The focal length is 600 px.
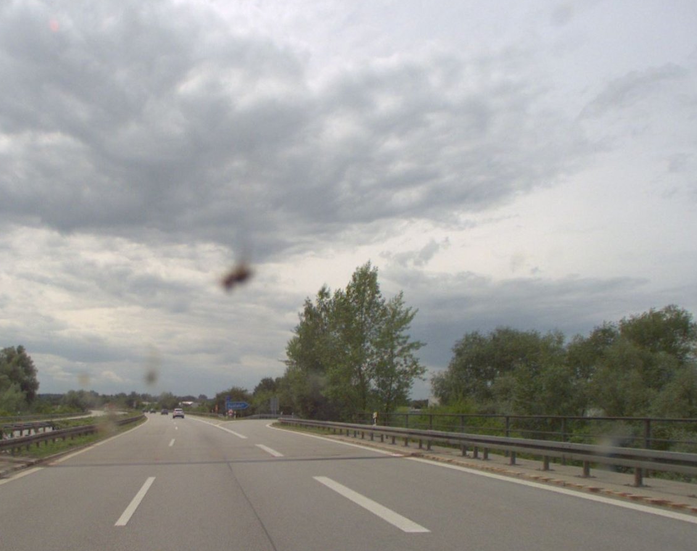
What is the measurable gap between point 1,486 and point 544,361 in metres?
63.5

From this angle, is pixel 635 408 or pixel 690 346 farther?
pixel 690 346

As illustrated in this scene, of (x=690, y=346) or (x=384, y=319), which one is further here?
(x=690, y=346)

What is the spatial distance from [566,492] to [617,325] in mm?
58998

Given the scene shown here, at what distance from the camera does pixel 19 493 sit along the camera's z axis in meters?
10.0

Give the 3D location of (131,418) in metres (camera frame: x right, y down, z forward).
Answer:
(-22.52, 14.16, 58.02)

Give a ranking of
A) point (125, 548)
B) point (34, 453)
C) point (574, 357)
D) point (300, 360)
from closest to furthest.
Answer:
point (125, 548), point (34, 453), point (300, 360), point (574, 357)

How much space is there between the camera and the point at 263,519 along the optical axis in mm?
7849

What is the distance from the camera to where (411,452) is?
18806mm

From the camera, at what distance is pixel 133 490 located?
10674mm

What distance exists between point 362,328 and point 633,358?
26.2 metres

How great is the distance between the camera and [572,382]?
61.6 m

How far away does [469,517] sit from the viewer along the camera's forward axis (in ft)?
26.9

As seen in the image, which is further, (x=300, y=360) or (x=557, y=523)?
(x=300, y=360)

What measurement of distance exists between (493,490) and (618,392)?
47.8 m

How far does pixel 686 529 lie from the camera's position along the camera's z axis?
7696 millimetres

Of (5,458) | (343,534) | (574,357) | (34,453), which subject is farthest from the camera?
(574,357)

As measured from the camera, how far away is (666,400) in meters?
49.3

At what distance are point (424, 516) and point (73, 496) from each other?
6.32 metres

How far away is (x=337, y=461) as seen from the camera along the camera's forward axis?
660 inches

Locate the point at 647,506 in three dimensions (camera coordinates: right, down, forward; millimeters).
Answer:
(4075, 3268, 9226)

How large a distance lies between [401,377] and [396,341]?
2.83 metres

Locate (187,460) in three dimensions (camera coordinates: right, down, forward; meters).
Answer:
(-5.05, 5.65, 17.74)
